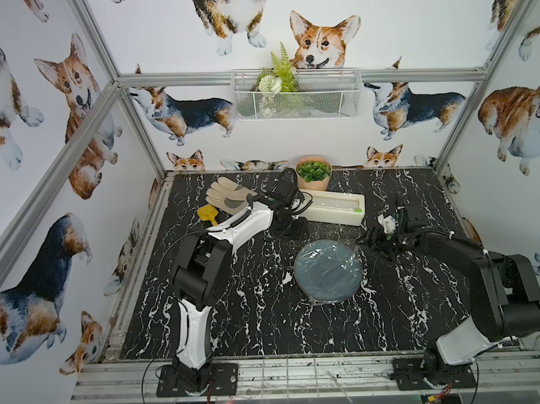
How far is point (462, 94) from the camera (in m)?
1.033
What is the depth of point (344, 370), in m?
0.770
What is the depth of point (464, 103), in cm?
104.7
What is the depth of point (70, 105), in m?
0.754
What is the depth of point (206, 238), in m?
0.556
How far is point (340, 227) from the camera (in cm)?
106.0
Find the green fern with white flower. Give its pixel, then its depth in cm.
(279, 77), 83.5 cm
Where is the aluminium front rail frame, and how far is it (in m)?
(504, 376), 0.767 m
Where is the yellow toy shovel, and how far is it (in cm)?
(207, 212), 108.8 cm
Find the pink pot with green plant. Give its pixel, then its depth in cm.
(313, 172), 103.4 cm
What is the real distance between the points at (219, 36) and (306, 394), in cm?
101.6
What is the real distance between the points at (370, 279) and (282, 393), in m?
0.411
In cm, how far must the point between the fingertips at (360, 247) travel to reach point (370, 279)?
10.6
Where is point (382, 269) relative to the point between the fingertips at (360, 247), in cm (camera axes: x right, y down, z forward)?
7.5, 7.7, 1.5
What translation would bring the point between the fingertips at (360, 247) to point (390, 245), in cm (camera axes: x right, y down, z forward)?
5.5, -2.4, -12.0
